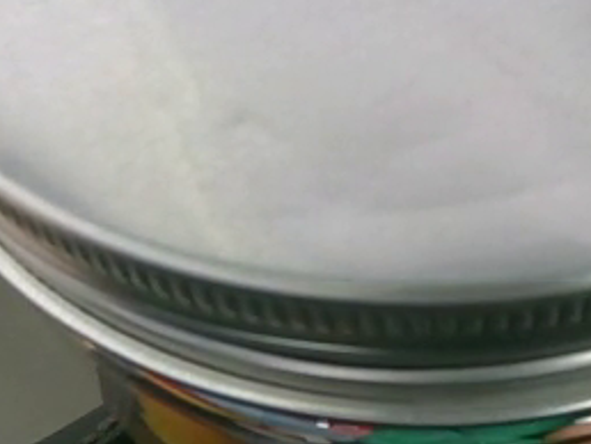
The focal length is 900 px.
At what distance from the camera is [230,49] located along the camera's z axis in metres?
0.067

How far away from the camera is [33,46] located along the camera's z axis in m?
0.070

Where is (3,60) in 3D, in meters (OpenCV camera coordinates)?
(-0.021, -0.012, 0.070)

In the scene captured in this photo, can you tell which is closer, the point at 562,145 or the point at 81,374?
the point at 562,145

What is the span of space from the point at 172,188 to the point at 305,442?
2.7 cm

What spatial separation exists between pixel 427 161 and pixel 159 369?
26 mm

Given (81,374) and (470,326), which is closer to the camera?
(470,326)

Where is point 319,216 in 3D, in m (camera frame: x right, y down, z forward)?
(0.002, 0.000, 0.058)

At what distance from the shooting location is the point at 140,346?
69mm

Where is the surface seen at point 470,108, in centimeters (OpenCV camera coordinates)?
(1.2, -0.8, 6.2)

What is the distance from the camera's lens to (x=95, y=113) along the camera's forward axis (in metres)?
0.066

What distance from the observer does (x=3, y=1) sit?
2.88 inches

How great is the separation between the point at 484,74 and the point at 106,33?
2.8 centimetres

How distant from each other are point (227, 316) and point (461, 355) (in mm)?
16

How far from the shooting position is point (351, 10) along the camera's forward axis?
0.224 feet

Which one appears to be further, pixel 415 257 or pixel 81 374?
pixel 81 374

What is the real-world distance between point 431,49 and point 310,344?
0.023 meters

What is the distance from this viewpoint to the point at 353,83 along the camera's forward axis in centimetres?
6.4

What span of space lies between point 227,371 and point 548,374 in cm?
2.3

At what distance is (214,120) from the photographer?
6.4cm

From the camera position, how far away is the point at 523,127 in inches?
2.39
